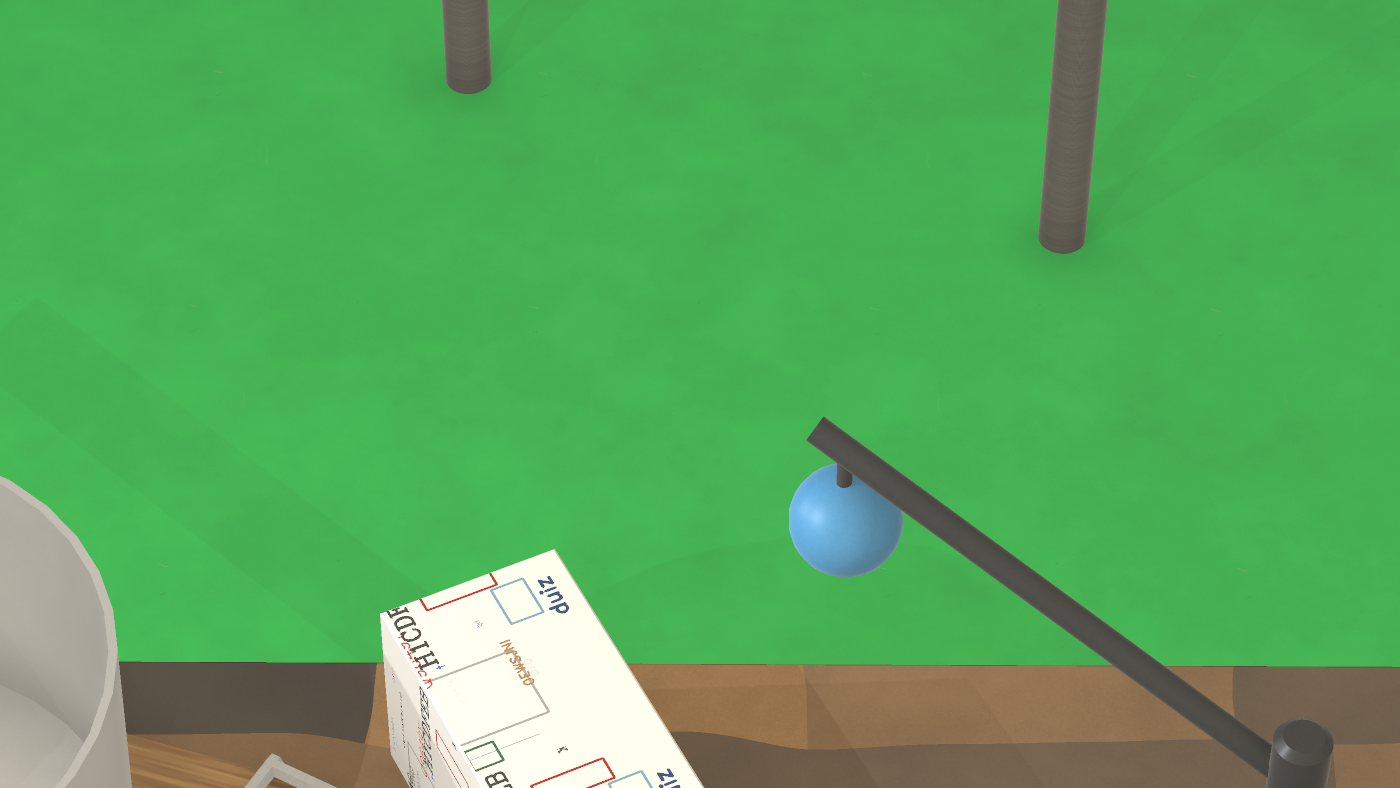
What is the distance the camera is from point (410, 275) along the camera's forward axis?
2622 mm

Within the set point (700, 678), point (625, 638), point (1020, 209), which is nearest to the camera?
point (700, 678)

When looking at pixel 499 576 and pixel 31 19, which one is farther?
pixel 31 19

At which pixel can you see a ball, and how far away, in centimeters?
(843, 525), 102.0 centimeters

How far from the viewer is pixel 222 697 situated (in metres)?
1.578

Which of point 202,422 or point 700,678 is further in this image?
point 202,422

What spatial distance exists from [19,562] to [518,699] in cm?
18.0

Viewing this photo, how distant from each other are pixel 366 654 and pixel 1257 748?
4.762 feet

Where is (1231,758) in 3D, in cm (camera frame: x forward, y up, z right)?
(156.1, -12.7, 18.5)

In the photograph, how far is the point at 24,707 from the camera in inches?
61.76

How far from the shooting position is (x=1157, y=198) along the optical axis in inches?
104.99

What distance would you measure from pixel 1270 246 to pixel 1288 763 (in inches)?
65.43

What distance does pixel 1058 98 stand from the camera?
254.8 centimetres

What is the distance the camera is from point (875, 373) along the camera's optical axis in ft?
8.430

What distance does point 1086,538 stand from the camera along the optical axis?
248.5 centimetres

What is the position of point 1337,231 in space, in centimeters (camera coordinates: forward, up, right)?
(264.8, 9.6, 37.7)

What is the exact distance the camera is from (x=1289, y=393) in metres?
2.560

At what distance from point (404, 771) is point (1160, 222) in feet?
3.902
